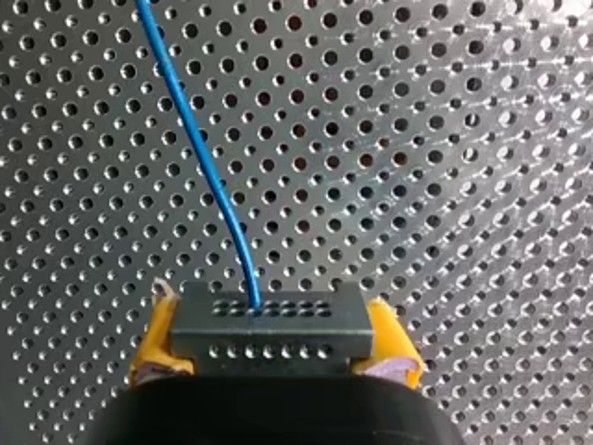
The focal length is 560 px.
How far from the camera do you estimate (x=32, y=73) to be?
338 mm

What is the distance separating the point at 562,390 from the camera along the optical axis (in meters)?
0.38

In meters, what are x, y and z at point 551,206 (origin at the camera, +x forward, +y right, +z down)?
(0.346, 0.152, -0.009)

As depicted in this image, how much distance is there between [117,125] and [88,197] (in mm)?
52

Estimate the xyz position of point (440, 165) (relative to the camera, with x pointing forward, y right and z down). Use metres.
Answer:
(0.342, 0.086, -0.034)

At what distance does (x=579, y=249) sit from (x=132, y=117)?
285 mm

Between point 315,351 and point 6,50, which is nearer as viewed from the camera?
point 315,351

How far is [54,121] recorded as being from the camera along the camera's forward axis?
34.4 centimetres

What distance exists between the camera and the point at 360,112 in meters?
0.34

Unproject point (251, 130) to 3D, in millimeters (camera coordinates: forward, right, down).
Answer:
(340, -28, -56)

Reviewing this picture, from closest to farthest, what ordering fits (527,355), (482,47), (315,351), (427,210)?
1. (315,351)
2. (482,47)
3. (427,210)
4. (527,355)

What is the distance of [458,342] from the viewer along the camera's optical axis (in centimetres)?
37.6

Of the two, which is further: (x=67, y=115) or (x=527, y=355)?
(x=527, y=355)

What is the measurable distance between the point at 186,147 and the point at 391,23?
0.459 ft

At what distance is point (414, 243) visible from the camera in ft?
1.17

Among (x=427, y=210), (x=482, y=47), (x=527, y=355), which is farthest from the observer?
(x=527, y=355)

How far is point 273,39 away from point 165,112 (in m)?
0.08

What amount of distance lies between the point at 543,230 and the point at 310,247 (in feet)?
0.47

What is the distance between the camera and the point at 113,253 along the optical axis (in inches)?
14.44

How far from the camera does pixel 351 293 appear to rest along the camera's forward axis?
124mm

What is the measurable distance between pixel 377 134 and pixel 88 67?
178 millimetres

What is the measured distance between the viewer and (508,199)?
0.35 meters
